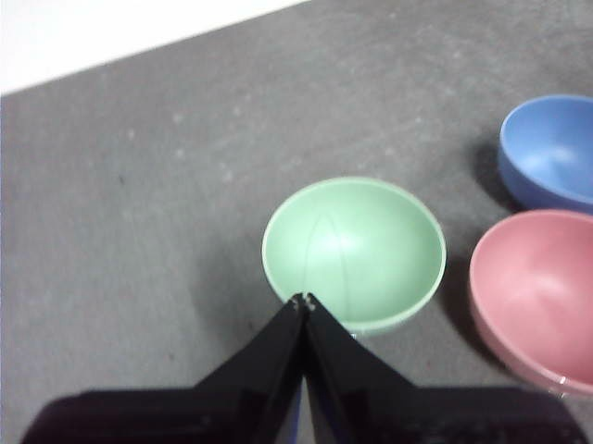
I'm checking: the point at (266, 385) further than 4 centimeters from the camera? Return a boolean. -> true
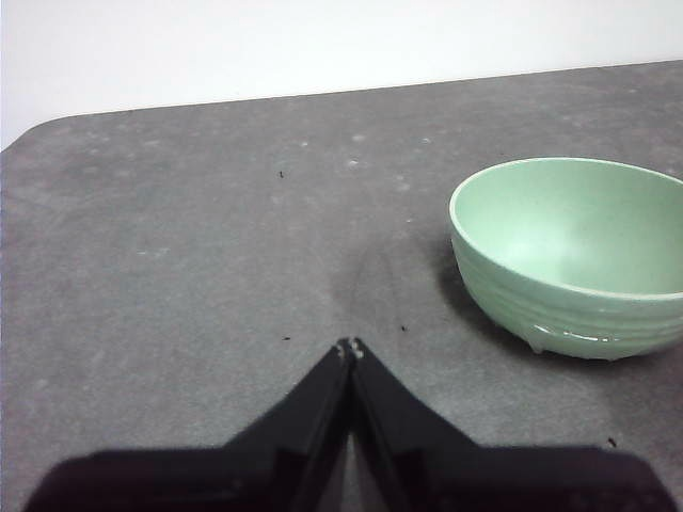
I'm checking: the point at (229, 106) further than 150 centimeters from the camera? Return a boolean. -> false
